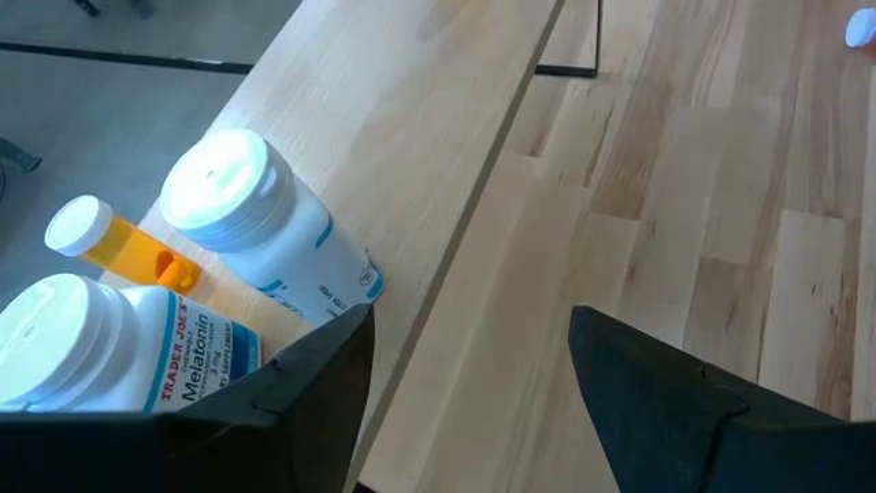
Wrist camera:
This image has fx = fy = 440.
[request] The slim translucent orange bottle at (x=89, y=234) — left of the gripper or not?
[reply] Yes.
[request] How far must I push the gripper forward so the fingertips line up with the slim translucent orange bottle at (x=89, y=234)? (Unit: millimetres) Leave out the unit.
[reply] 76
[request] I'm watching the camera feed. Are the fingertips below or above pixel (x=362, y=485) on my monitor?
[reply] Above.
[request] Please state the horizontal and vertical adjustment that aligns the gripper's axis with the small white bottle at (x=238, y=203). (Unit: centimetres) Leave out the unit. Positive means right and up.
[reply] -6.9, 2.4
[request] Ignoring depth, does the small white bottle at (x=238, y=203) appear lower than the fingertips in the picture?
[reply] No.
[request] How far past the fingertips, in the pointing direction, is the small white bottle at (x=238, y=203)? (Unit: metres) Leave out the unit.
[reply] 0.029
